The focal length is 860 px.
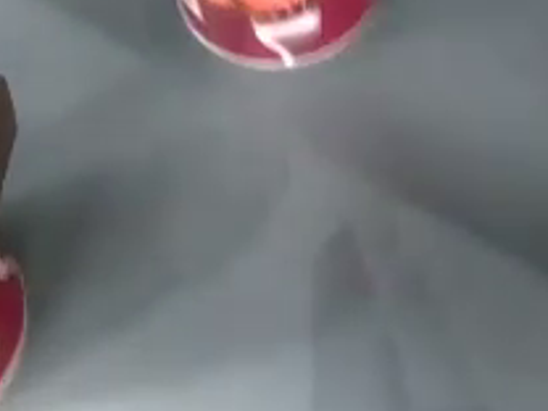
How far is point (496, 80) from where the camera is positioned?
27.1 cm

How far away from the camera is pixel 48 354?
0.808 ft

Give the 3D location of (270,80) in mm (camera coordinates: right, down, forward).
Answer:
(-2, -41, 279)

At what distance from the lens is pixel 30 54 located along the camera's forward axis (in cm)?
29.3

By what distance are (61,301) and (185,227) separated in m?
0.04

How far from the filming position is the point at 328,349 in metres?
0.24

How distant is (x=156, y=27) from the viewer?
11.52 inches

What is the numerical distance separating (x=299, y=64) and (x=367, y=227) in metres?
0.06

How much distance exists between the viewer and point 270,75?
0.28 meters

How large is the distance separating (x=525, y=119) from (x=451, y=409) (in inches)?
3.61

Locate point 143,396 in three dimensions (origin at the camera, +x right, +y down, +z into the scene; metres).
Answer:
(-0.035, 0.051, 0.238)

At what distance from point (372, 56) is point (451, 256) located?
0.237ft

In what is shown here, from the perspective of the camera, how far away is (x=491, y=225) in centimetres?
25.1

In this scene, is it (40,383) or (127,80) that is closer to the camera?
(40,383)

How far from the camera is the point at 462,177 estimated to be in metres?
0.26

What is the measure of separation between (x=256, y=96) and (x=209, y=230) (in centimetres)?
4.8

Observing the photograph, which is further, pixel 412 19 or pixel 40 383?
pixel 412 19

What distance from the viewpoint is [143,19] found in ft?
0.96

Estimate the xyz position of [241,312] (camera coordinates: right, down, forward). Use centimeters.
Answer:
(-0.9, 3.0, 24.6)

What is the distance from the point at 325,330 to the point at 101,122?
0.10 meters
